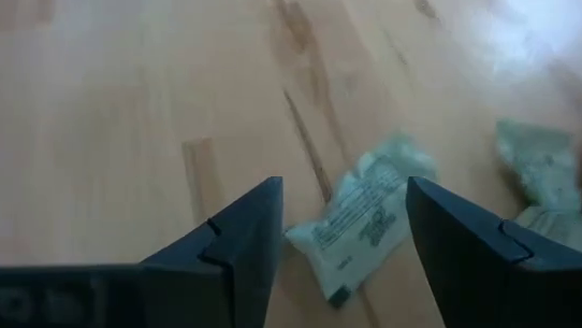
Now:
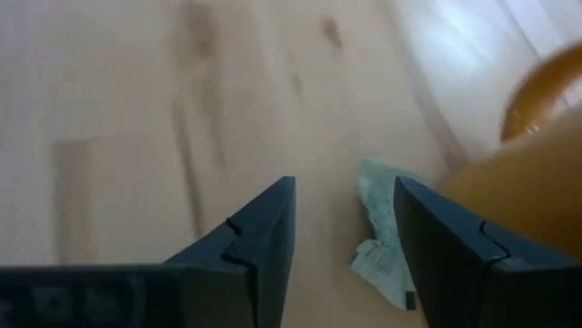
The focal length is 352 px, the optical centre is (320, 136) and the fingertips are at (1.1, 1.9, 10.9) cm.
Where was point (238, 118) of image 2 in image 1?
[349, 100]
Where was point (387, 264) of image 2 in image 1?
[563, 227]
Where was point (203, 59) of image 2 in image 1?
[303, 51]
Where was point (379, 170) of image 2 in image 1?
[520, 131]
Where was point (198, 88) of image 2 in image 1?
[303, 78]
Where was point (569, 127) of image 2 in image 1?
out of view
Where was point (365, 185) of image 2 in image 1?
[506, 150]
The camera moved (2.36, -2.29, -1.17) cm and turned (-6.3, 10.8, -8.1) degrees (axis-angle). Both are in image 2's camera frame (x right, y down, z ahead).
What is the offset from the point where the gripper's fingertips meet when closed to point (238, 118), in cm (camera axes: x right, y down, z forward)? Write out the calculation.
Match in image 1: (349, 100)
Lens distortion: small
With the camera's turn undone = (349, 100) rotated by (6.3, -10.8, 8.1) degrees = (290, 60)
Parallax in y = 60 - 118 = -58 px
Pixels from centre = 60 - 136 = -76 px
Depth = (focal length * move down - pixels from centre * move ahead) / parallax = (352 * (-2.29) - (-76) * (-1.17)) / (-58) = (-806.08 - 88.92) / (-58) = -895 / (-58) = 15.4 cm
Right of the camera = (x - centre x) * depth / focal length = (238 - 320) * 15.4 / 352 = -3.6 cm
Down from the camera = (y - centre y) * depth / focal length = (118 - 136) * 15.4 / 352 = -0.8 cm
From the fingertips = (right, down, depth) - fingertips = (-3.6, -0.8, 15.4) - (1.1, 1.9, 10.9) = (-4.7, -2.7, 4.5) cm
Would the fingertips close on that exact spot? no
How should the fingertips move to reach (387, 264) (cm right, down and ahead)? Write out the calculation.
Match in image 1: (563, 227)
Lens distortion: small
With the camera's turn undone = (563, 227) rotated by (6.3, -10.8, 8.1) degrees = (461, 205)
Parallax in x = 461 - 387 = 74 px
Pixels from centre = 461 - 320 = 141 px
Depth = (focal length * move right - pixels from centre * move ahead) / parallax = (352 * 2.36 - 141 * (-1.17)) / 74 = (830.72 - (-164.97)) / 74 = 995.69 / 74 = 13.5 cm
Right of the camera = (x - centre x) * depth / focal length = (387 - 320) * 13.5 / 352 = 2.6 cm
Down from the camera = (y - centre y) * depth / focal length = (264 - 136) * 13.5 / 352 = 4.9 cm
From the fingertips = (right, down, depth) - fingertips = (2.6, 4.9, 13.5) - (1.1, 1.9, 10.9) = (1.5, 3.0, 2.6) cm
Would the fingertips close on that exact spot? no
